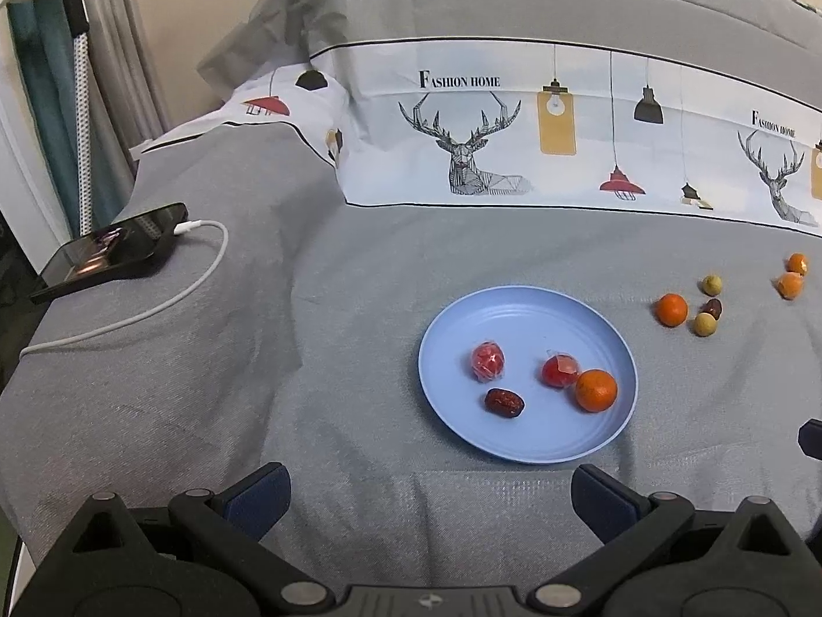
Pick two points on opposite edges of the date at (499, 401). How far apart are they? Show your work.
Actual size ≈ 3.3 cm
Opposite edges: (485, 395), (522, 411)
Size in the image = sqrt((522 - 485)^2 + (411 - 395)^2) = 40 px
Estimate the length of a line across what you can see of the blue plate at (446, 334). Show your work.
Actual size ≈ 19.7 cm
Opposite edges: (420, 348), (636, 402)
Size in the image = sqrt((636 - 420)^2 + (402 - 348)^2) = 223 px
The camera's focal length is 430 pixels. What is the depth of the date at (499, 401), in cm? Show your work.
Distance = focal length * actual size / size in the image = 430 * 3.3 / 40 = 35.5 cm
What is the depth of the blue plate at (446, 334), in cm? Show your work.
Distance = focal length * actual size / size in the image = 430 * 19.7 / 223 = 38.0 cm
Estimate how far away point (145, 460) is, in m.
0.203
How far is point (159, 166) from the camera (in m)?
0.394
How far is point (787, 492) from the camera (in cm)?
28.8
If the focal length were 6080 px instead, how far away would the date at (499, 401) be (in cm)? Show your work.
Distance = focal length * actual size / size in the image = 6080 * 3.3 / 40 = 501.6 cm
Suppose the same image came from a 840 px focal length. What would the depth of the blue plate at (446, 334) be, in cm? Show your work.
Distance = focal length * actual size / size in the image = 840 * 19.7 / 223 = 74.2 cm
